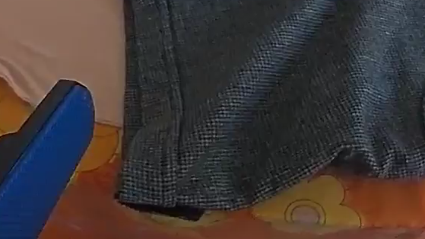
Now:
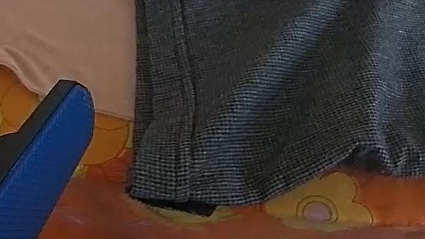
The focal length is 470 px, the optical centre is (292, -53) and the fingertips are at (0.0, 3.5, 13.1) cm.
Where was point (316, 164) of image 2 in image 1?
[302, 167]
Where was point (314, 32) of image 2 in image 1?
[301, 36]
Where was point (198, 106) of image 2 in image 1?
[186, 112]
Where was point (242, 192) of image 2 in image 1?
[229, 197]
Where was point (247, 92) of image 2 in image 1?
[234, 97]
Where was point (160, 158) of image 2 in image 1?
[148, 164]
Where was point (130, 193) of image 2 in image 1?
[119, 199]
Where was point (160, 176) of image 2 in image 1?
[147, 182]
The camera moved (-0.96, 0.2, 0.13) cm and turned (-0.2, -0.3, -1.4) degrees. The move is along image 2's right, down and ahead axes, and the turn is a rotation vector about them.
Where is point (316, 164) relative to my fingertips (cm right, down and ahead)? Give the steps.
Match in image 1: (302, 167)
Lens distortion: too large to triangulate
Depth by eye ≈ 26.0 cm
Right of the camera ≈ 1.5 cm
Down from the camera ≈ 13.0 cm
Offset = (right, down, depth) − fingertips = (1.5, 13.0, 26.0) − (0.0, 3.5, 13.1) = (1.5, 9.5, 12.9) cm
Between the fingers? no
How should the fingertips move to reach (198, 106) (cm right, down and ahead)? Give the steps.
Match in image 1: (186, 112)
Lens distortion: too large to triangulate
Depth by eye ≈ 29.8 cm
Right of the camera ≈ -6.3 cm
Down from the camera ≈ 10.7 cm
Offset = (right, down, depth) − fingertips = (-6.3, 10.7, 29.8) − (0.0, 3.5, 13.1) = (-6.3, 7.2, 16.7) cm
Between the fingers? no
